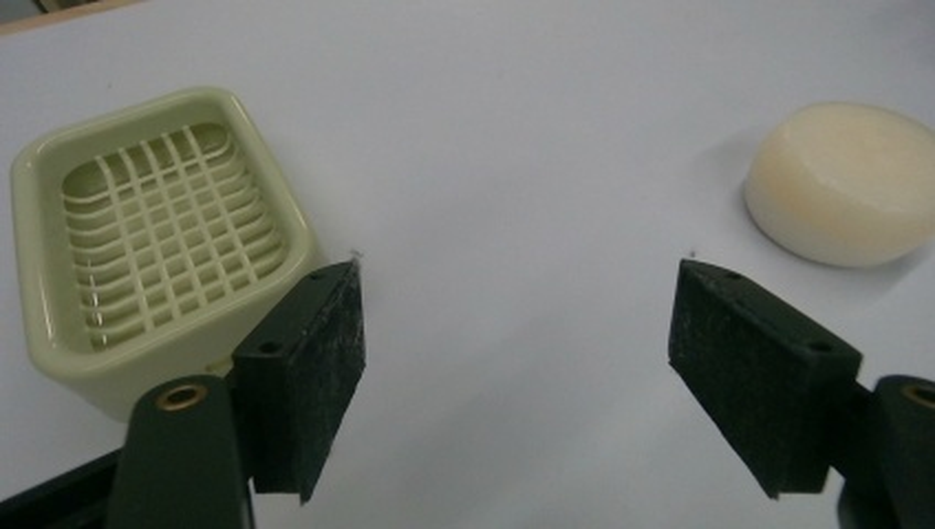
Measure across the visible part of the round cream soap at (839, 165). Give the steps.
Real span ≈ 6.5 cm
Endpoints: (839, 104), (839, 265)
Apparent span = 265 − 104 = 161 px
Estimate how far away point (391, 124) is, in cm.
23.8
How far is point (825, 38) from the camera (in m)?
0.28
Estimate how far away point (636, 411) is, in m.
0.15
